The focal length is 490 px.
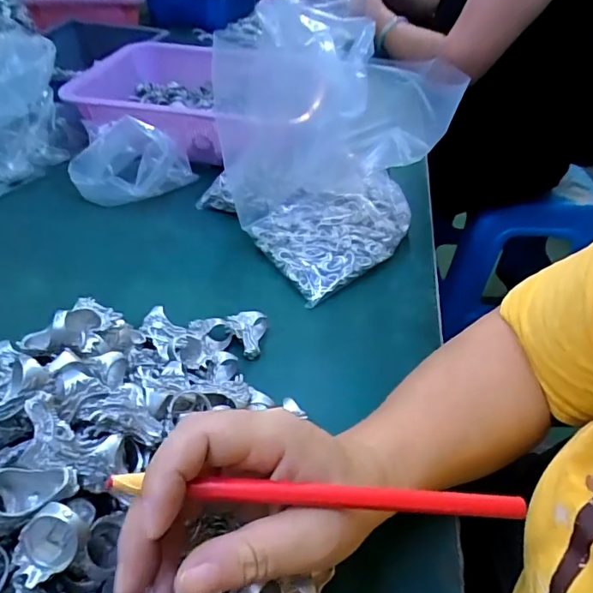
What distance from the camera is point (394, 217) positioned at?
1.625 feet

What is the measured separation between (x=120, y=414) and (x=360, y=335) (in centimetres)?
21.7

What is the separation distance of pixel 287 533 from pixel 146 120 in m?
0.457

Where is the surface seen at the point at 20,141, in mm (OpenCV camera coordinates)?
(-333, -186, 605)

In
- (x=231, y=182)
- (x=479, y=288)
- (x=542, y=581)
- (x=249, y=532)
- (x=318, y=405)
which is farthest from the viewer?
(x=479, y=288)

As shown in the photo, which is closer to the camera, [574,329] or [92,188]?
[574,329]

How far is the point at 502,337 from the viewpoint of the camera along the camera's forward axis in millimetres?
319

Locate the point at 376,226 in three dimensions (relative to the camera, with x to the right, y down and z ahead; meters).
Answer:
(0.078, -0.068, 0.471)

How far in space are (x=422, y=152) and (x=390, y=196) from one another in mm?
96

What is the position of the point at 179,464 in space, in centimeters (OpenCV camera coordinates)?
(-4.4, 6.3, 18.2)

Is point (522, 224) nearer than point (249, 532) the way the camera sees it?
No

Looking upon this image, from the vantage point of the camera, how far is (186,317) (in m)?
0.411

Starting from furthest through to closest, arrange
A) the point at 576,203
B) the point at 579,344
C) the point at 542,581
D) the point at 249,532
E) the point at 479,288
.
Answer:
the point at 479,288, the point at 576,203, the point at 579,344, the point at 542,581, the point at 249,532

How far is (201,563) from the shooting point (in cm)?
17.8

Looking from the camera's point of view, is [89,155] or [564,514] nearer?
[564,514]

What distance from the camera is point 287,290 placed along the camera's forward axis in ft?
1.457

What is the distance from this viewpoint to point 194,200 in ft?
1.826

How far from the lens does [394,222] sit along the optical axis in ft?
1.615

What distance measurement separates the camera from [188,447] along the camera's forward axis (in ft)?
0.608

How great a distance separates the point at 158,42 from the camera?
659 millimetres

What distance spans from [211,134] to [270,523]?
0.461 meters

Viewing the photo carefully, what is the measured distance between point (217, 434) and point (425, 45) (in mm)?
766

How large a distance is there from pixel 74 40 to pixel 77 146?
0.299m
